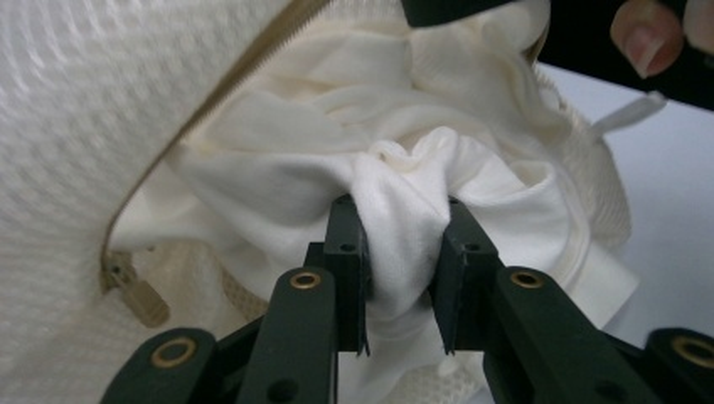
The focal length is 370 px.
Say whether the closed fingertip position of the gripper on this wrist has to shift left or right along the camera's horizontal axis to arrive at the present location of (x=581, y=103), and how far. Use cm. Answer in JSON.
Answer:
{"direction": "right", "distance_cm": 16.5}

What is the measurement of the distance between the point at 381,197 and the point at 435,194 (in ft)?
0.045

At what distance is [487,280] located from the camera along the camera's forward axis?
2.91 inches

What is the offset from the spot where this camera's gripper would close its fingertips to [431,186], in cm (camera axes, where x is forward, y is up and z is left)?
(-2.2, 1.2, -0.9)

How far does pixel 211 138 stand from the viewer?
9.6 centimetres

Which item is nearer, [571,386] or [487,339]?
[571,386]

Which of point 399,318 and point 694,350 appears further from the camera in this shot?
point 399,318

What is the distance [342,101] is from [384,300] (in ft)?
0.175

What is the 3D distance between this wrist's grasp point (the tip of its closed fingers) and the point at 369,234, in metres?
0.028

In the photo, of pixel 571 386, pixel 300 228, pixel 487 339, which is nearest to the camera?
pixel 571 386

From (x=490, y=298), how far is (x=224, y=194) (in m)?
0.070

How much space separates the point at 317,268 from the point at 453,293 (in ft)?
0.093

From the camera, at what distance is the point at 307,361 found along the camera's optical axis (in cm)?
5.2

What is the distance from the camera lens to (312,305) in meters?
0.063

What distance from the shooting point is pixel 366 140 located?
0.098 m

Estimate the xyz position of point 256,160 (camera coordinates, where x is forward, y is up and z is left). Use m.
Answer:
(0.092, 0.010, 0.025)

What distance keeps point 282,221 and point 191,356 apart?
0.156ft

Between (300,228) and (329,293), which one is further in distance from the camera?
(300,228)

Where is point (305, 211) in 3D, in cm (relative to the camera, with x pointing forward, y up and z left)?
(9.8, -0.2, 1.4)

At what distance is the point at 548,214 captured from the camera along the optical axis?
10.7 cm

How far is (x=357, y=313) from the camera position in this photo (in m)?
0.076

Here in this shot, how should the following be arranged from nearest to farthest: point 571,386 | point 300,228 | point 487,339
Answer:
point 571,386 → point 487,339 → point 300,228

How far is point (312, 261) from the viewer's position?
0.081m

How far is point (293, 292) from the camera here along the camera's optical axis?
6.6cm

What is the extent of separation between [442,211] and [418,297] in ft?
0.072

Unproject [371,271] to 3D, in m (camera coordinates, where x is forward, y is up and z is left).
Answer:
(0.086, -0.016, -0.003)
